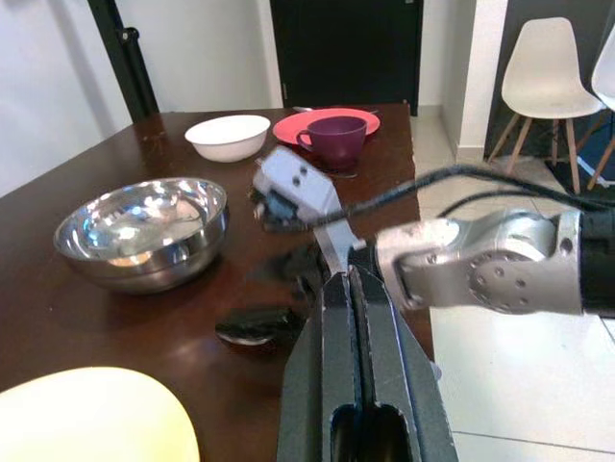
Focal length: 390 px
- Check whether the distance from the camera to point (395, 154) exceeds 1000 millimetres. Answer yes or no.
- no
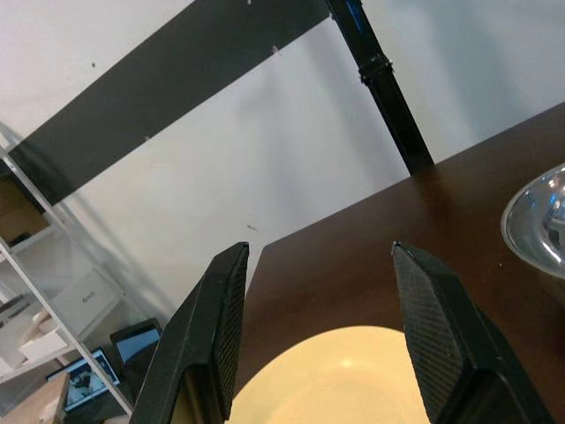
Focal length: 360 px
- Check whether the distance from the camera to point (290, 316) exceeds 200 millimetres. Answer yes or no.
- yes
